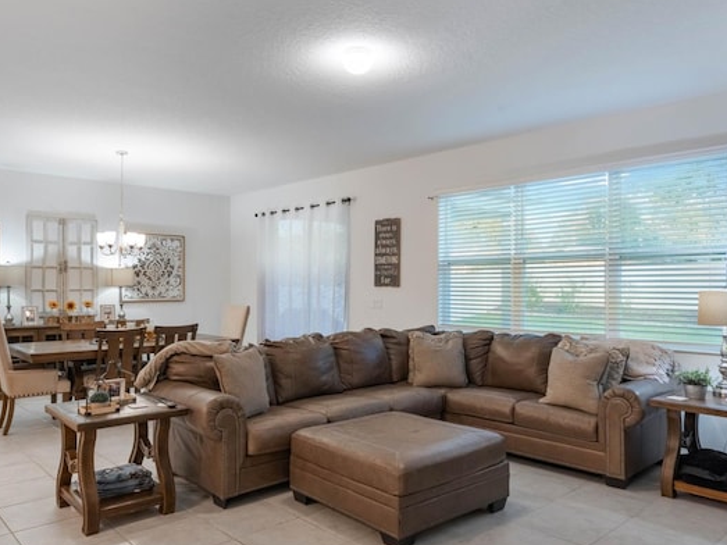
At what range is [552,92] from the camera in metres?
3.89

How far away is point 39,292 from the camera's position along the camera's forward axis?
21.2 feet

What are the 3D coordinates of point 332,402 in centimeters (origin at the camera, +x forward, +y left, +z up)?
(382, 21, -90)

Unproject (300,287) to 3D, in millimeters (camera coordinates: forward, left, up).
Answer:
(6902, 783, -184)

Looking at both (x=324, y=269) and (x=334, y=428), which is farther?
(x=324, y=269)

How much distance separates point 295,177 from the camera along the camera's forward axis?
6831mm

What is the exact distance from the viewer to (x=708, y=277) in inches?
157

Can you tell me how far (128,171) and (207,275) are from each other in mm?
2074

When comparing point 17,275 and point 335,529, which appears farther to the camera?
point 17,275

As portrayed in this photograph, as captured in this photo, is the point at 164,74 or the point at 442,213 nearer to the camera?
the point at 164,74

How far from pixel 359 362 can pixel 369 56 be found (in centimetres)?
233

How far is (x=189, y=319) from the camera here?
781 centimetres

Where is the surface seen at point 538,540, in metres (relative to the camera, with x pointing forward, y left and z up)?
(2.77, -0.87, -1.33)

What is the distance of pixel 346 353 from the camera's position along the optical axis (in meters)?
4.42

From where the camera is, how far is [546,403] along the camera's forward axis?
3.90 m

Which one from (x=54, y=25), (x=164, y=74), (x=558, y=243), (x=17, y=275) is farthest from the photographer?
(x=17, y=275)

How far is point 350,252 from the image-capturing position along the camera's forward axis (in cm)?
638

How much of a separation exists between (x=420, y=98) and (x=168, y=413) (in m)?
2.68

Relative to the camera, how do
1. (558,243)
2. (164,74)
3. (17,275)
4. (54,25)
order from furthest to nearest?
(17,275) > (558,243) > (164,74) > (54,25)

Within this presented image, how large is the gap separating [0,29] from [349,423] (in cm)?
287

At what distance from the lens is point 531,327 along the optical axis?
492 cm

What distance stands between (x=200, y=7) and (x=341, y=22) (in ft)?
2.26

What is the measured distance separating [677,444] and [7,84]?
4.83 m
